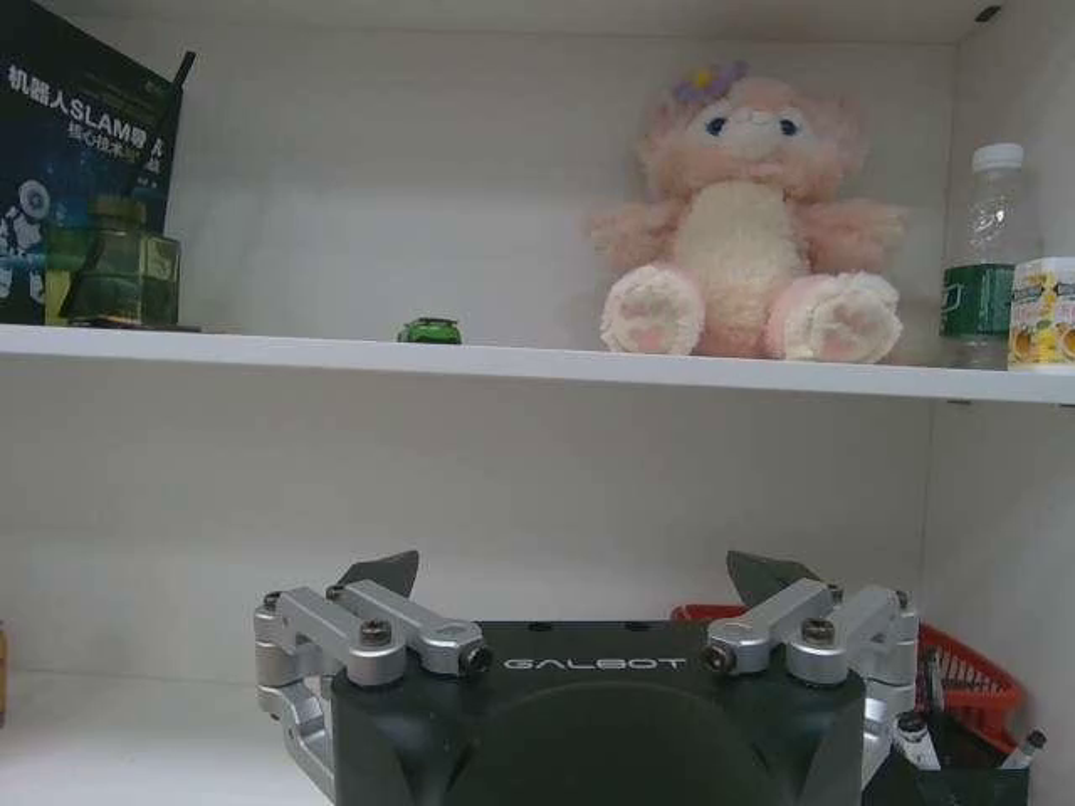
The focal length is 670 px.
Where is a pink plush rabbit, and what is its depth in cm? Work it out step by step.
Pixel: (744, 261)
Opposite edges: (624, 207), (901, 216)
Span in pixels = sqrt((901 - 624)^2 + (216 - 207)^2) = 277 px
True span ≈ 21.1 cm
Depth = focal length * true span / span in pixels = 670 * 21.1 / 277 = 51.0 cm
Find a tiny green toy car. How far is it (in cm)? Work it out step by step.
Pixel: (439, 331)
Opposite edges: (402, 330), (457, 330)
Span in pixels = 457 - 402 = 55 px
True span ≈ 4.1 cm
Depth = focal length * true span / span in pixels = 670 * 4.1 / 55 = 49.9 cm
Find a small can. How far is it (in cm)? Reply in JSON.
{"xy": [1043, 289], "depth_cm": 43.6}
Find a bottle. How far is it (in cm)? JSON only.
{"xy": [998, 239], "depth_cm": 49.3}
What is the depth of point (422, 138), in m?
0.647
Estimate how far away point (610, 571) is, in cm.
65.7
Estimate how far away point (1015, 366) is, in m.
0.464
